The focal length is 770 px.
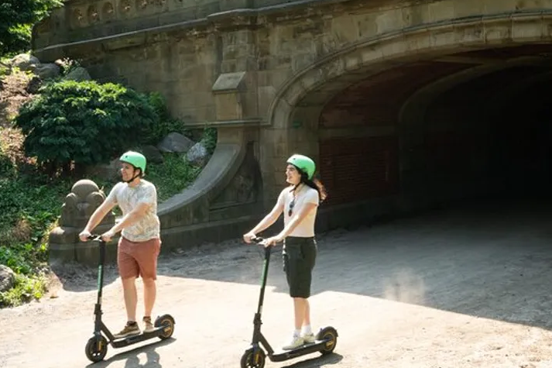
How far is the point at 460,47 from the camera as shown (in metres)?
12.6

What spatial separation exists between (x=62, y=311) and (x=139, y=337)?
235 centimetres

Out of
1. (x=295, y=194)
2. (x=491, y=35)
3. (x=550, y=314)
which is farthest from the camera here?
(x=491, y=35)

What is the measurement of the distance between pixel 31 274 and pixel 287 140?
230 inches

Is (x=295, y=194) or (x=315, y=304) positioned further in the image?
(x=315, y=304)

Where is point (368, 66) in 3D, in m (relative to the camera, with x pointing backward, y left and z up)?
(-13.70, -1.63, 2.08)

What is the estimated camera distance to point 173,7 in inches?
635

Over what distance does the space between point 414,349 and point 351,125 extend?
947cm

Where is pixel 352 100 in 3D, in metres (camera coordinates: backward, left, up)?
(-16.03, -1.59, 1.73)

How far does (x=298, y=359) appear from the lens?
23.8ft

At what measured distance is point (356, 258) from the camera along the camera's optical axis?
41.6ft

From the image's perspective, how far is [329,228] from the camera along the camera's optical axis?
15.8 metres

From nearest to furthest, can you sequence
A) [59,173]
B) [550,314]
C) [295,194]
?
[295,194], [550,314], [59,173]

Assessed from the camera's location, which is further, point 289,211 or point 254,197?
point 254,197

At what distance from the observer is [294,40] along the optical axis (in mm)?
14388

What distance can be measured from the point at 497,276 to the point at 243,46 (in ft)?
22.0

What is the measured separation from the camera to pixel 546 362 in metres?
6.96

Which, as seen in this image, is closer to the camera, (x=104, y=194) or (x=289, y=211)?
(x=289, y=211)

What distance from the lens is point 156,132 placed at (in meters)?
15.9

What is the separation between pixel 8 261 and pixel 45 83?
703cm

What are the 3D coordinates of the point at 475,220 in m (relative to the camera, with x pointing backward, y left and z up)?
(-16.53, -4.27, -0.78)

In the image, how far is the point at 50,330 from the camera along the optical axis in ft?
28.4

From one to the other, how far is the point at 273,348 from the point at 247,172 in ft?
24.4
